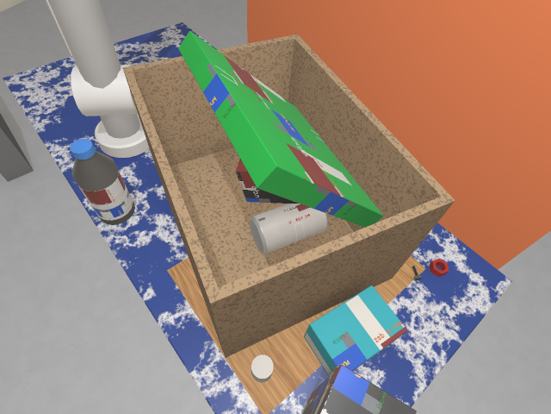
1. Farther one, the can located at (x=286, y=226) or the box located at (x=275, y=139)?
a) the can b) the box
a) the can
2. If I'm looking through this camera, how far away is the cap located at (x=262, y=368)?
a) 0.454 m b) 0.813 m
a) 0.454 m
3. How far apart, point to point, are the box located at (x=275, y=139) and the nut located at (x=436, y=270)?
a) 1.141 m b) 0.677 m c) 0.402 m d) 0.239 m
c) 0.402 m
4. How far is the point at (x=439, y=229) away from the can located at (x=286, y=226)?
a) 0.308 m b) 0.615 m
a) 0.308 m
